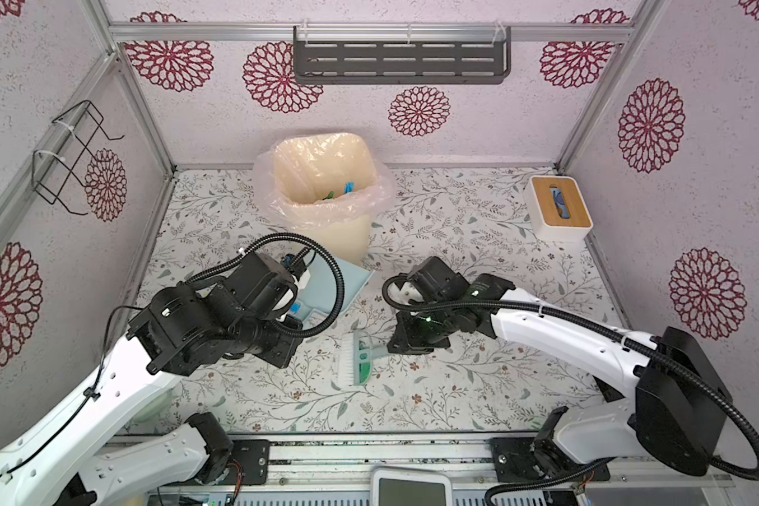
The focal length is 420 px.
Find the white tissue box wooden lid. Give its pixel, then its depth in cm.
(559, 209), 111.1 cm
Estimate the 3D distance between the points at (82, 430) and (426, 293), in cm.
47.5
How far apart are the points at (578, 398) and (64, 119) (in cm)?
115.1
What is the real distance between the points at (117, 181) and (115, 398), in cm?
74.7
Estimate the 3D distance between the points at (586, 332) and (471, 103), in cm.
76.5
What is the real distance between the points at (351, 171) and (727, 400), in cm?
70.9
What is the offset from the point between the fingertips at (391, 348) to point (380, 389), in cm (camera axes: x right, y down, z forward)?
-1.8, 9.8, 4.2
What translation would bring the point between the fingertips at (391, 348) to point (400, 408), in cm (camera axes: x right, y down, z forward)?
2.1, 12.6, 2.3
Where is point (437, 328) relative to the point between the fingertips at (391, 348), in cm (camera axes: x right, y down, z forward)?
6.4, -7.2, -11.3
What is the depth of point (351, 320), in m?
0.938
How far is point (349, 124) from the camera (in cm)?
117.2
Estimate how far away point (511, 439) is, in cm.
77.4
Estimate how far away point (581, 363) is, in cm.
50.0
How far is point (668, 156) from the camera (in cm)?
88.8
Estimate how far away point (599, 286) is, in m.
0.998
